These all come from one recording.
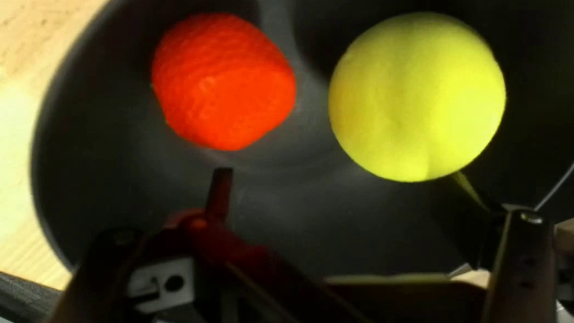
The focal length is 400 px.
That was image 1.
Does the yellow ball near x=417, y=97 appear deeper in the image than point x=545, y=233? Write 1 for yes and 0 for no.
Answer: 1
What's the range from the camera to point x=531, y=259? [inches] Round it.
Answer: The distance from the camera to point x=531, y=259 is 4 inches.
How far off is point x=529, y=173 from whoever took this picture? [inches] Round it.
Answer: The distance from the camera to point x=529, y=173 is 6 inches.
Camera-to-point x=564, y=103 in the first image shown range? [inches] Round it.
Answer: The distance between the lens and point x=564, y=103 in the first image shown is 5 inches.
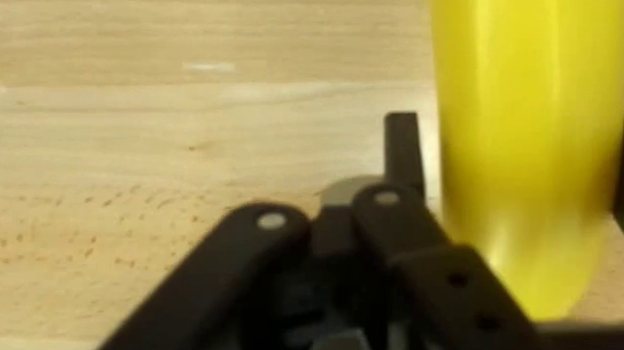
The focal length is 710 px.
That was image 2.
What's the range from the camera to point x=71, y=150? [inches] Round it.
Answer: The camera is separated from point x=71, y=150 by 11 inches.
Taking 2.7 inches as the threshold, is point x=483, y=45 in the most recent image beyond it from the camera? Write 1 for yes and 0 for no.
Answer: 1
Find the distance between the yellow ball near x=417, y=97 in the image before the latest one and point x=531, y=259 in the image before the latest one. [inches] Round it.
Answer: The straight-line distance between the yellow ball near x=417, y=97 in the image before the latest one and point x=531, y=259 in the image before the latest one is 2 inches.
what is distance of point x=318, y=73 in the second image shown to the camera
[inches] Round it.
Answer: The range from the camera to point x=318, y=73 in the second image shown is 9 inches.
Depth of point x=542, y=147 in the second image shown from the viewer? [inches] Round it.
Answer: Along the camera's viewing axis, point x=542, y=147 in the second image shown is 5 inches out.
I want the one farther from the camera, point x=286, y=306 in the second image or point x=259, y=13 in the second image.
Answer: Given point x=286, y=306 in the second image and point x=259, y=13 in the second image, the farther one from the lens is point x=259, y=13 in the second image.
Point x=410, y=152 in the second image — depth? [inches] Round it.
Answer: Point x=410, y=152 in the second image has a depth from the camera of 6 inches.
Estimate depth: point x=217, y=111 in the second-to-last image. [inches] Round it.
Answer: Point x=217, y=111 in the second-to-last image is at a depth of 5 inches.
